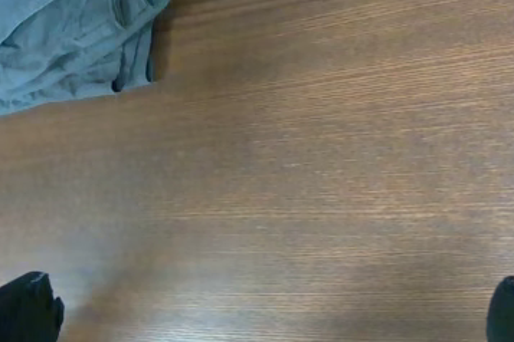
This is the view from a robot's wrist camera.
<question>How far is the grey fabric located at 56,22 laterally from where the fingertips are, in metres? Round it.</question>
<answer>0.21 m left.</answer>
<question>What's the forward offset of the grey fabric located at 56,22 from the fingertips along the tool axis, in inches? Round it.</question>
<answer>Approximately 15 in.</answer>
